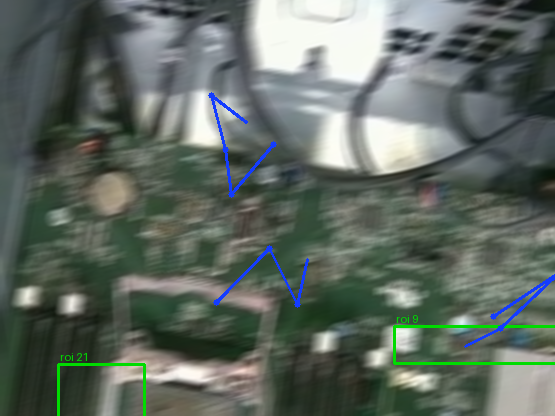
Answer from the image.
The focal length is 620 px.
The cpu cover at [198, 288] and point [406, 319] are 9.9 centimeters apart.
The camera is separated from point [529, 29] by 28.2 centimeters.
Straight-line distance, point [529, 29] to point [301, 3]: 11.1 centimeters.
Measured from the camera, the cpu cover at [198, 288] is 28.9 centimeters away.
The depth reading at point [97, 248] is 28.9 centimeters.
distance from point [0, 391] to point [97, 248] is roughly 8.2 centimeters
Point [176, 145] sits 30.0 centimeters from the camera.
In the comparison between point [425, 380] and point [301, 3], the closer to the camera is point [301, 3].
